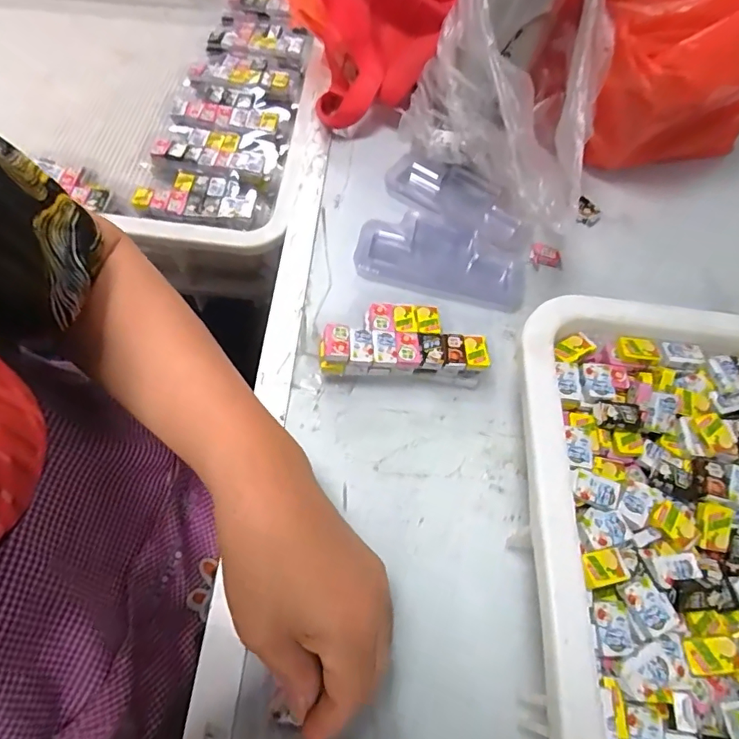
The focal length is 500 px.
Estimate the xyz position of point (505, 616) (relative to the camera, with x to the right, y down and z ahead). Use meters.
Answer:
(0.081, 0.147, 0.296)

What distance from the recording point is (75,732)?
0.859 ft

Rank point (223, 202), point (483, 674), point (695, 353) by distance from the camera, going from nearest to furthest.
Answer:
point (483, 674) < point (695, 353) < point (223, 202)

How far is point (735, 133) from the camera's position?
557mm

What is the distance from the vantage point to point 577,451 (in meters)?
0.294

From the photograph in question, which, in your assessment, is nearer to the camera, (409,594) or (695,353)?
(409,594)

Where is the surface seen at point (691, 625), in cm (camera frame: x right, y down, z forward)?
(17.6, 13.9, 27.1)

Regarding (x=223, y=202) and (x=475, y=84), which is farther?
(x=223, y=202)

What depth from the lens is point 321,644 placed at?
21.1 cm

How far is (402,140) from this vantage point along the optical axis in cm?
49.4

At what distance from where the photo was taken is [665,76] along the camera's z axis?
41.1cm

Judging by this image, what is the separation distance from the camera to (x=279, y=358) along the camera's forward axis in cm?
36.5

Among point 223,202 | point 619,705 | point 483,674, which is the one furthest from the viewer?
point 223,202

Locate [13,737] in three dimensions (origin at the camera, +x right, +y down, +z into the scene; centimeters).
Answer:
(-17.6, 18.2, 24.6)

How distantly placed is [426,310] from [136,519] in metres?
0.242

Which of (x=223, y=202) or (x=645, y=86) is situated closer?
(x=645, y=86)

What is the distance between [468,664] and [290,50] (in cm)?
67.9

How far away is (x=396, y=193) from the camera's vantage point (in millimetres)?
466

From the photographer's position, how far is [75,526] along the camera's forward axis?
11.22 inches

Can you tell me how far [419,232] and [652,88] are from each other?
0.232 metres

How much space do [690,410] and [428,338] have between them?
0.177m

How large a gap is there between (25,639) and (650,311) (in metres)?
0.413

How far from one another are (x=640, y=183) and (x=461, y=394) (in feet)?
1.064
